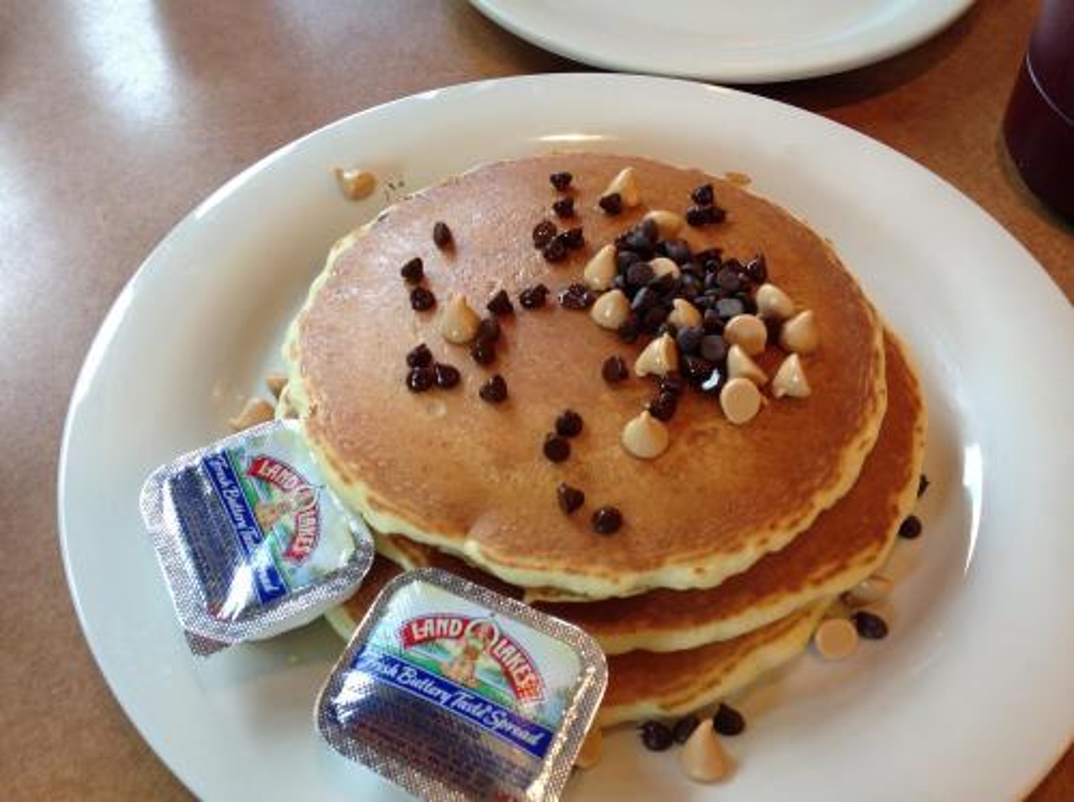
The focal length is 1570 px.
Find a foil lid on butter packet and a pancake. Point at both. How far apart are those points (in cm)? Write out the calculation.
Foil lid on butter packet: at (462, 693), depth ~ 28.4 cm
Pancake: at (555, 370), depth ~ 31.9 cm
Gap across the image ~ 6.2 cm
Depth gap = 31.9 - 28.4 = 3.5 cm
Straight-line distance = sqrt(gap across the image**2 + depth gap**2) = sqrt(6.2**2 + 3.5**2) = 7.1 cm
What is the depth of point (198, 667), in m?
0.300
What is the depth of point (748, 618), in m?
0.301
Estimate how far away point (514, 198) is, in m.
0.353
